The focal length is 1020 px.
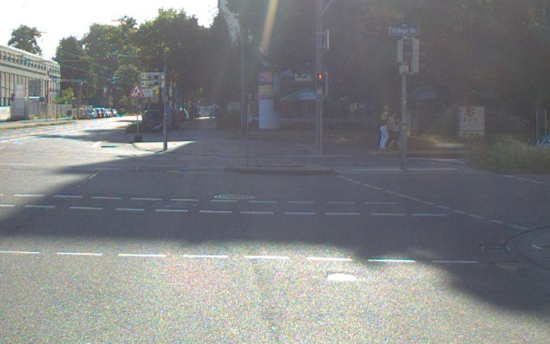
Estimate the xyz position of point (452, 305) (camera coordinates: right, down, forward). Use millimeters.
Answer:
(1502, 1075, 8755)

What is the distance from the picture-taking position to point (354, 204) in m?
17.9

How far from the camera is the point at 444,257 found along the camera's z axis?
1176 cm

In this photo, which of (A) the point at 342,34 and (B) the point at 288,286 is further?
(A) the point at 342,34

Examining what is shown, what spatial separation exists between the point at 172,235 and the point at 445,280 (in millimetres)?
4105

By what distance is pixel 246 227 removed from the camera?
14154mm

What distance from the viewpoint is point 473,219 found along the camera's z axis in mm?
15781

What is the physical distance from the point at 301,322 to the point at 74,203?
9733 mm

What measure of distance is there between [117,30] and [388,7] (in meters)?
38.5

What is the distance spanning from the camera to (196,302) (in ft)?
28.3

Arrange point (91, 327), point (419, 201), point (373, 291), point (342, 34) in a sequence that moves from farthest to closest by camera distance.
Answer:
point (342, 34) → point (419, 201) → point (373, 291) → point (91, 327)

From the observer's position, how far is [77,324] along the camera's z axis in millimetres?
7475

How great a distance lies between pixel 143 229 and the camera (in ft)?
44.9

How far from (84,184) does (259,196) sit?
4.13m

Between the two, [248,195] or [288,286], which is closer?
[288,286]

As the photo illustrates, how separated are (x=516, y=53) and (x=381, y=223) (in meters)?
31.5

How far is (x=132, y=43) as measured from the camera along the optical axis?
77.9m

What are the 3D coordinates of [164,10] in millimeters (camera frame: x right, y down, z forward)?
(-8686, -12065, 79174)

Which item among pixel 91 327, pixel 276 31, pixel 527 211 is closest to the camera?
pixel 91 327

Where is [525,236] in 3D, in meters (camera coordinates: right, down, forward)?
(3.33, 0.81, 13.78)

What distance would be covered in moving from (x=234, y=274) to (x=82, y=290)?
170 centimetres

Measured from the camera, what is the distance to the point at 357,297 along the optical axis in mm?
9138

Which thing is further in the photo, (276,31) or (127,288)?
(276,31)
